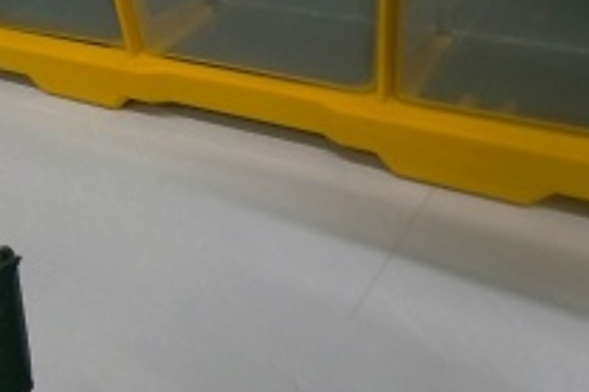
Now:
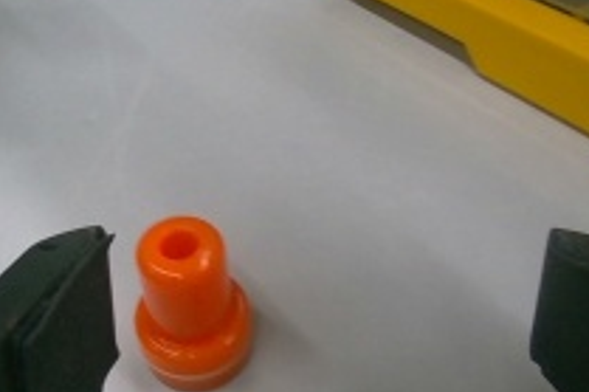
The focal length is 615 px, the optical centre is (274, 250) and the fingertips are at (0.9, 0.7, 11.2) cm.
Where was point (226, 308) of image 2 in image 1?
out of view
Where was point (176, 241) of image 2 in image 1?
out of view
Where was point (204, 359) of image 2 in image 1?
out of view
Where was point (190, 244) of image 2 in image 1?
out of view
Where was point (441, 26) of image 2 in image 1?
[14, 68]
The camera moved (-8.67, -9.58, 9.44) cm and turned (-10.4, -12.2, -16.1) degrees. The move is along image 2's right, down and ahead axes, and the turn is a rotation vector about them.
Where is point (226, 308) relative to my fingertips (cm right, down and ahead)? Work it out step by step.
Same point in image 1: out of view, so can't triangulate
Depth ≈ 13.2 cm
Right of the camera = (x − centre x) × depth ÷ focal length = (226 − 274) × 13.2 ÷ 615 = -1.0 cm
Down from the camera = (y − centre y) × depth ÷ focal length = (308 − 250) × 13.2 ÷ 615 = 1.2 cm
From the fingertips = (right, down, depth) − fingertips = (-1.0, 1.2, 13.2) − (0.9, 0.7, 11.2) = (-1.9, 0.5, 2.0) cm
Would the fingertips close on that exact spot? no
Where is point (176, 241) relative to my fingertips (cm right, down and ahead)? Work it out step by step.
Same point in image 1: out of view, so can't triangulate
Depth ≈ 12.2 cm
Right of the camera = (x − centre x) × depth ÷ focal length = (176 − 274) × 12.2 ÷ 615 = -1.9 cm
Down from the camera = (y − centre y) × depth ÷ focal length = (241 − 250) × 12.2 ÷ 615 = -0.2 cm
From the fingertips = (right, down, depth) − fingertips = (-1.9, -0.2, 12.2) − (0.9, 0.7, 11.2) = (-2.8, -0.9, 1.0) cm
Would the fingertips close on that exact spot? maybe
